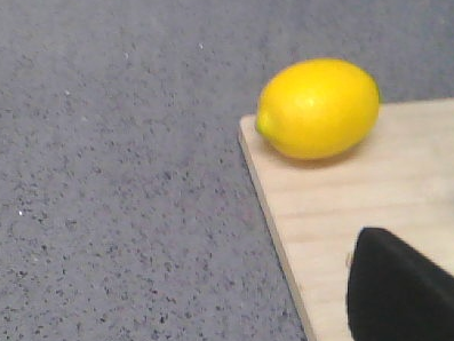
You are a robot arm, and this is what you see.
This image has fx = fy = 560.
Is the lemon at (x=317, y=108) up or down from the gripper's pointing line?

down

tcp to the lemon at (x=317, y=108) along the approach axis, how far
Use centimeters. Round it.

23

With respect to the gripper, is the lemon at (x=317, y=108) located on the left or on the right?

right

